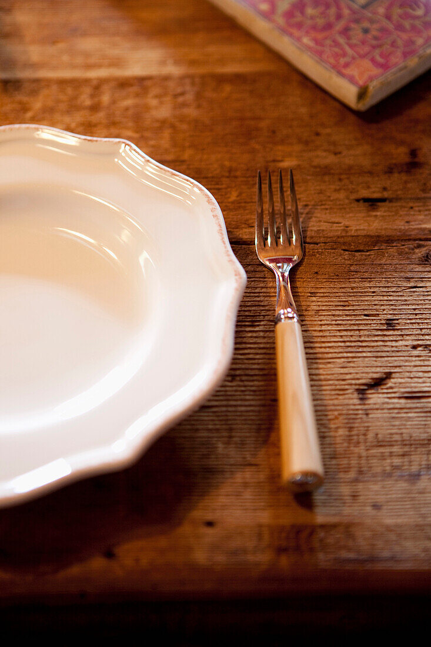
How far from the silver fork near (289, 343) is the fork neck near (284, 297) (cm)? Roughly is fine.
4

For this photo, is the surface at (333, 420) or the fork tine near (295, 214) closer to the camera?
surface at (333, 420)

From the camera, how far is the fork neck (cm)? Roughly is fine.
42

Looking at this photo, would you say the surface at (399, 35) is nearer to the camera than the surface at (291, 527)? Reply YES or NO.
NO.

